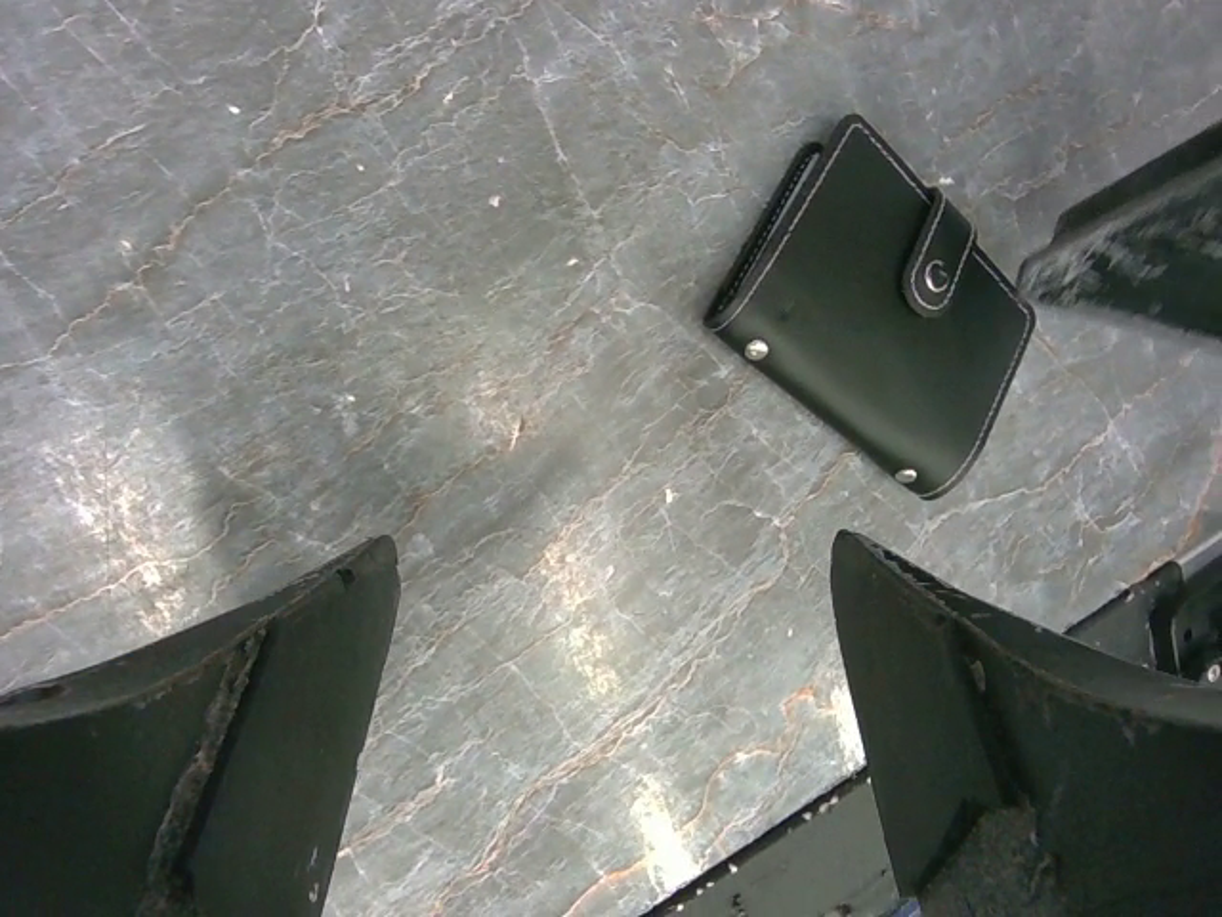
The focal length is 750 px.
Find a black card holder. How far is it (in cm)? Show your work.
Position in the image: (863, 297)
Edge pixels: (808, 406), (961, 215)
Span in the image = √((961 − 808)² + (406 − 215)²) = 245 px
Actual span ≈ 8.1 cm
Distance = focal length × actual span / span in the image = 750 × 8.1 / 245 = 24.8 cm
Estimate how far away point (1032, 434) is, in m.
0.289
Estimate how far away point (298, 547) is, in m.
0.186
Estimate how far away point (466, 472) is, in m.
0.201
